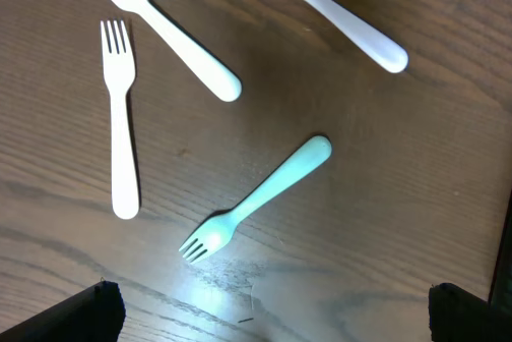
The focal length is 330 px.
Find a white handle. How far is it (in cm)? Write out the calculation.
Position in the image: (313, 153)
Opposite edges: (235, 218), (328, 141)
Apparent span = √((328 - 235)² + (218 - 141)²) = 121 px
Real span ≈ 10.4 cm
Depth = focal length × real span / apparent span = 330 × 10.4 / 121 = 28.4 cm
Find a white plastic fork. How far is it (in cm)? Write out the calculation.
Position in the image: (211, 237)
Opposite edges: (185, 258), (327, 138)
Apparent span = √((327 - 185)² + (258 - 138)²) = 186 px
Real span ≈ 16.0 cm
Depth = focal length × real span / apparent span = 330 × 16.0 / 186 = 28.4 cm
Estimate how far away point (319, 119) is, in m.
0.285
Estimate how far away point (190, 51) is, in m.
0.276
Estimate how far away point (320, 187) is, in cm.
28.9
